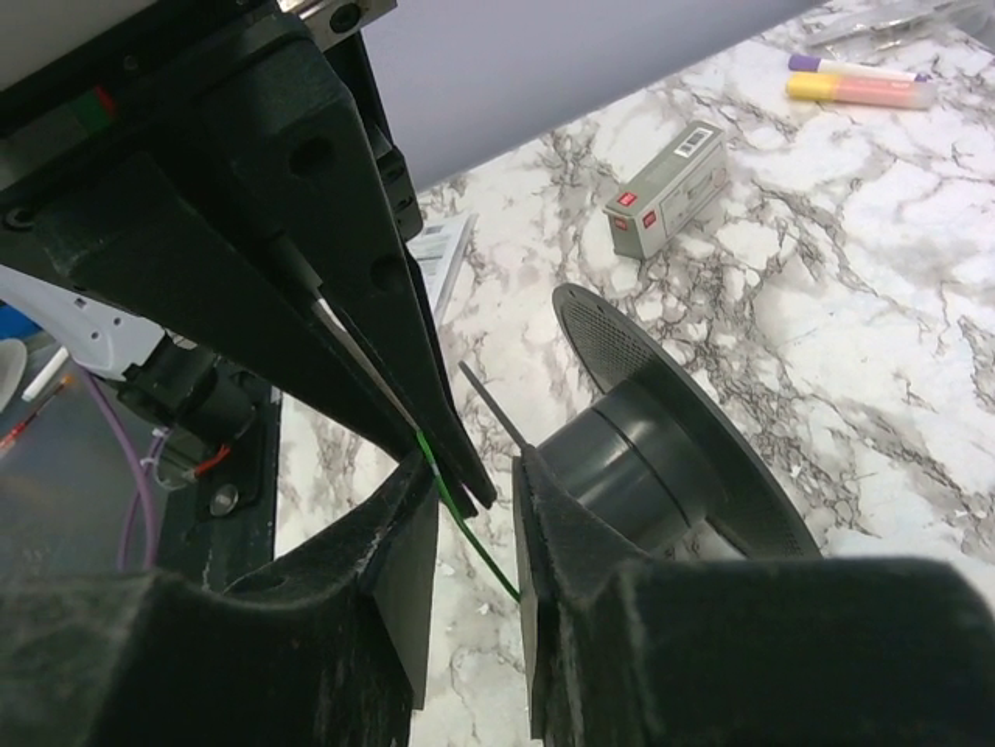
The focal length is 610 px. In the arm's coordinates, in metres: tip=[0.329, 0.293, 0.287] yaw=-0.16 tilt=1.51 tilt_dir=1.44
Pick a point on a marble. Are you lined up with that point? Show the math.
Marble: at (827, 299)
Spot straight below the gripper: (653, 670)
Gap right in the image: about 0.163 m
Gap up in the image: about 0.235 m
Image right, in the arm's axes = (cos(yaw), sin(yaw)) = (cos(-0.16), sin(-0.16)) = (0.987, -0.159)
Image up, in the arm's axes = (-sin(yaw), cos(yaw)) = (0.159, 0.987)
Move = gap right * image right + gap up * image up = 0.163 * (0.987, -0.159) + 0.235 * (0.159, 0.987) = (0.198, 0.206) m
New position = tip + move = (0.329, 0.293) + (0.198, 0.206) = (0.527, 0.499) m
Distance to move = sqrt(0.198^2 + 0.206^2) = 0.286 m
Lined up (within 0.02 m)? 0.286 >= 0.02, so no
